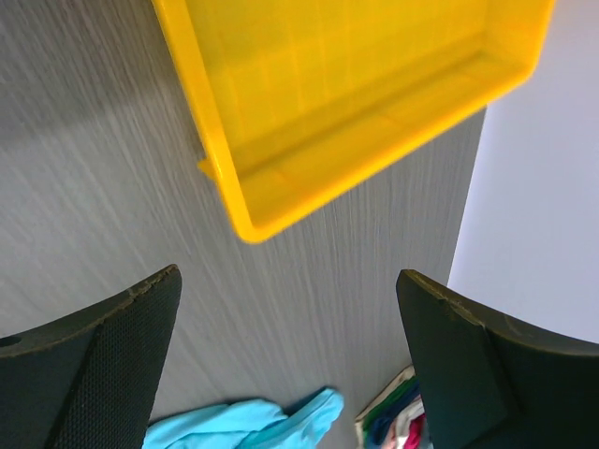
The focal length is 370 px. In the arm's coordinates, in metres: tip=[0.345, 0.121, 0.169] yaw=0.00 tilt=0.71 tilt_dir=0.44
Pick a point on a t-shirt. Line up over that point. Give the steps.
T-shirt: pixel (243, 426)
Going straight down, the gripper lands at: (153, 151)
Offset right in the picture ≈ 0.035 m
Offset up in the picture ≈ -0.399 m
Picture right, in the arm's axes = (cos(yaw), sin(yaw)) = (cos(0.00), sin(0.00)) = (1.000, 0.000)
Picture up, in the arm's axes = (-sin(yaw), cos(yaw)) = (0.000, 1.000)
Move = offset right × picture right + offset up × picture up = 0.035 × (1.000, 0.000) + (-0.399) × (0.000, 1.000) = (0.035, -0.399) m
New position = tip + move = (0.345, 0.121) + (0.035, -0.399) = (0.380, -0.278) m
Distance to move = √(0.035² + (-0.399)²) = 0.401 m
Lined up before moving (within 0.02 m)? 0.401 ≥ 0.02, so no
